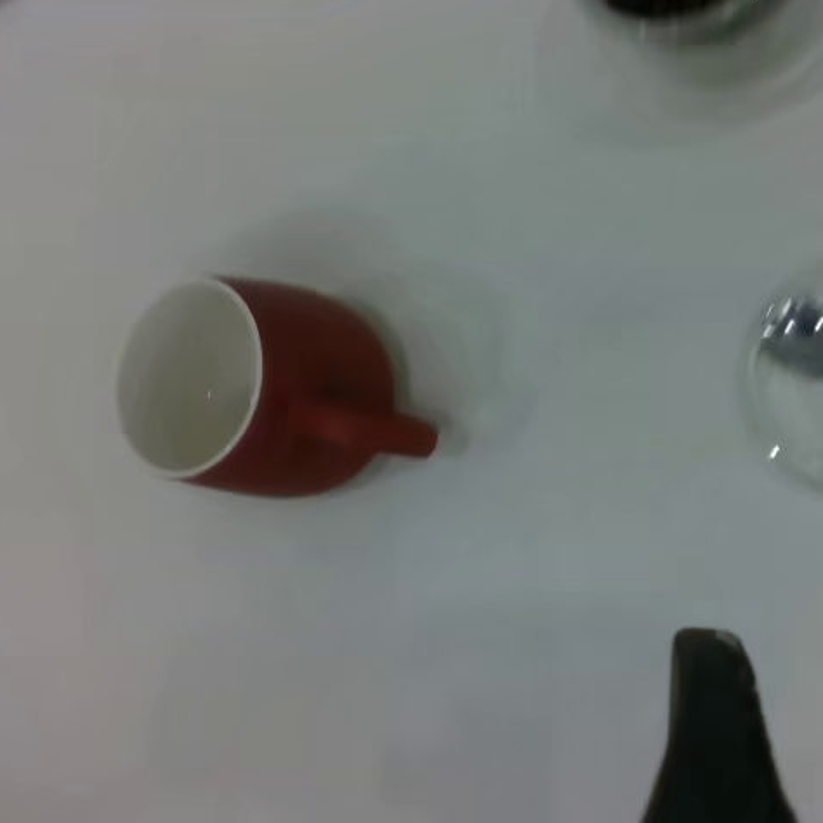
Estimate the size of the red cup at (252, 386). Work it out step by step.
Physical span: about 11.0 cm
Edge pixels: (120, 368), (393, 407)
Span in pixels = sqrt((393 - 120)^2 + (407 - 368)^2) = 276 px
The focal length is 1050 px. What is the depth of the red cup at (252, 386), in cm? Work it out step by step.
Depth = focal length * physical span / span in pixels = 1050 * 11.0 / 276 = 41.8 cm
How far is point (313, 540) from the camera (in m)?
0.487
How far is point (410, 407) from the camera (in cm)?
46.9
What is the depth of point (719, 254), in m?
0.411
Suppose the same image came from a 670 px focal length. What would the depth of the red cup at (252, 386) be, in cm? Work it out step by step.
Depth = focal length * physical span / span in pixels = 670 * 11.0 / 276 = 26.7 cm
